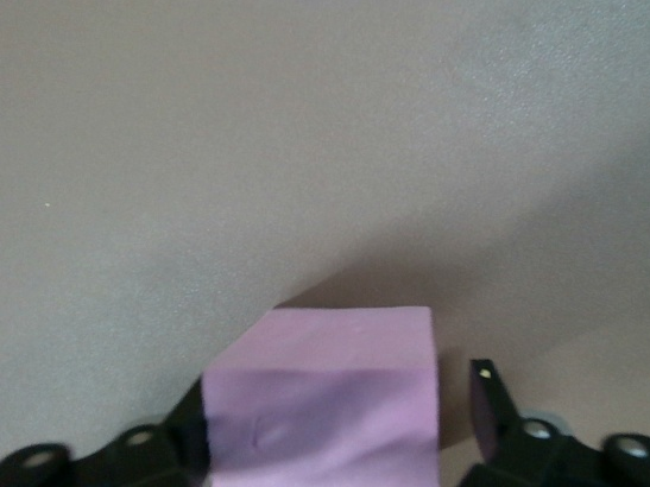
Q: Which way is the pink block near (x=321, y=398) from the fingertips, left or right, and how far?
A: Left 0.6 centimeters
